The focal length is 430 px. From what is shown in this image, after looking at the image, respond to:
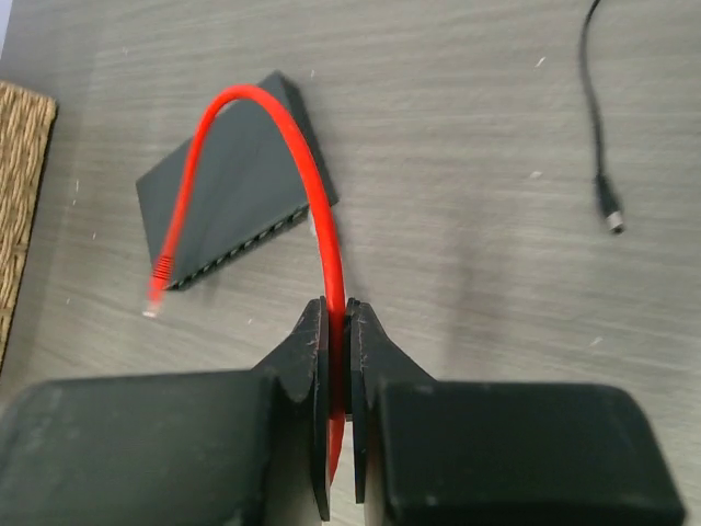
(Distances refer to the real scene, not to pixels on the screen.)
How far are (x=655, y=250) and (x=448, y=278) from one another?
100 millimetres

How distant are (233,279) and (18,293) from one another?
1.052 feet

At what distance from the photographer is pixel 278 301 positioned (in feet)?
0.99

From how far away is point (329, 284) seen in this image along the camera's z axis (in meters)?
0.12

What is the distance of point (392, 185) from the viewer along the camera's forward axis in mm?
269

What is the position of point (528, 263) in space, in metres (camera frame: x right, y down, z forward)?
(0.093, 0.001, 0.226)

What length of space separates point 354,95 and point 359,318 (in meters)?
0.21

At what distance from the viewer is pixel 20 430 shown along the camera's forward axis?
0.03 m

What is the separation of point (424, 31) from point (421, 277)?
156mm

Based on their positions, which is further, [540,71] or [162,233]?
[162,233]

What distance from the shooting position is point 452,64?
0.26 meters

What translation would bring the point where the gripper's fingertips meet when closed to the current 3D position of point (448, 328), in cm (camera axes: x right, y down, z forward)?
(5.7, 1.9, 9.3)

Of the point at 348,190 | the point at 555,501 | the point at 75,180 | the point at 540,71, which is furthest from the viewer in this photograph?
the point at 75,180

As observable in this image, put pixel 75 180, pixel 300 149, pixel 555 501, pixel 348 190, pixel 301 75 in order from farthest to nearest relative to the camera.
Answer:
pixel 75 180, pixel 301 75, pixel 348 190, pixel 300 149, pixel 555 501

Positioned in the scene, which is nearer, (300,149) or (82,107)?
(300,149)

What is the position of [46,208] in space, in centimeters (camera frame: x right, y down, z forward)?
(-33.5, -5.9, 46.5)

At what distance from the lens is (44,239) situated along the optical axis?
46.1cm

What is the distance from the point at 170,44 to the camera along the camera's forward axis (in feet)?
1.29

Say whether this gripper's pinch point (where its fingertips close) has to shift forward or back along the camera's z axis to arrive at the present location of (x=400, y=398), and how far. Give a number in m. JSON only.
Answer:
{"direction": "back", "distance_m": 0.110}

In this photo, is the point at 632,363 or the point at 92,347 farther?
the point at 92,347

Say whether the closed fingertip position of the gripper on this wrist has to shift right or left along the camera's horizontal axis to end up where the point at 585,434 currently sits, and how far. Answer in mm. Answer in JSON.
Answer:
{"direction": "right", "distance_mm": 20}

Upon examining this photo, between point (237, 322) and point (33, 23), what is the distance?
506mm

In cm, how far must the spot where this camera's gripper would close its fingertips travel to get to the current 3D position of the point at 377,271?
12.0

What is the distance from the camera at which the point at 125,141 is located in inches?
16.10

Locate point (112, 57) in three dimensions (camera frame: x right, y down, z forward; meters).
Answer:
(-0.247, -0.211, 0.436)

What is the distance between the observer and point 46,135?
1.541ft

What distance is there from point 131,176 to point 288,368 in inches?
14.92
